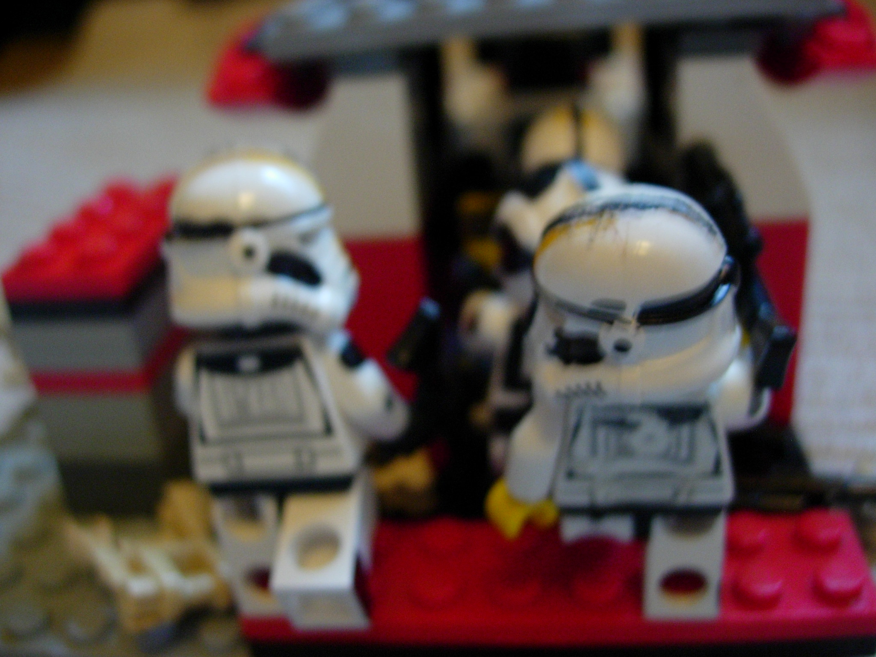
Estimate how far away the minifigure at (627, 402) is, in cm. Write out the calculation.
Edge pixels: (720, 231), (648, 618)
Real size: about 3.5 cm
Size in the image = sqrt((720 - 648)^2 + (618 - 231)^2) = 394 px
Focal length: about 960 px
Distance = focal length * real size / size in the image = 960 * 3.5 / 394 = 8.5 cm
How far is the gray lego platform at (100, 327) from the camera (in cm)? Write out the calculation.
Edge pixels: (17, 348), (167, 304)
Real size: about 2.2 cm
Size in the image = sqrt((167 - 17)^2 + (348 - 304)^2) = 156 px
Distance = focal length * real size / size in the image = 960 * 2.2 / 156 = 13.5 cm
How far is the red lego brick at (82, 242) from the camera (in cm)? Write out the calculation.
Edge pixels: (10, 303), (172, 179)
Real size: about 2.8 cm
Size in the image = sqrt((172 - 10)^2 + (303 - 179)^2) = 204 px
Distance = focal length * real size / size in the image = 960 * 2.8 / 204 = 13.2 cm
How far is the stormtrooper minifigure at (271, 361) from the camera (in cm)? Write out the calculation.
Edge pixels: (232, 152), (347, 631)
Real size: about 4.6 cm
Size in the image = sqrt((347 - 232)^2 + (631 - 152)^2) = 493 px
Distance = focal length * real size / size in the image = 960 * 4.6 / 493 = 9.0 cm
